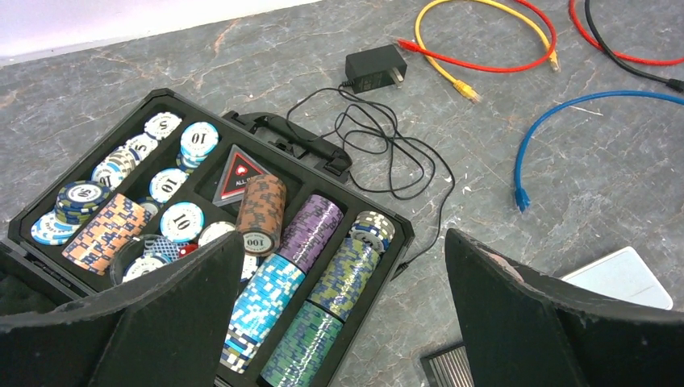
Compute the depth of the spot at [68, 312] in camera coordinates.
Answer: about 2.7 in
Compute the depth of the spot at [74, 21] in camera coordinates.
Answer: about 18.2 in
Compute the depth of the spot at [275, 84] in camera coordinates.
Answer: about 18.6 in
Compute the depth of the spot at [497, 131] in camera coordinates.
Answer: about 18.1 in
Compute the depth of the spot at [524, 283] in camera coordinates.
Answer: about 3.5 in
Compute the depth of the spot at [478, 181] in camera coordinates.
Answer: about 16.8 in
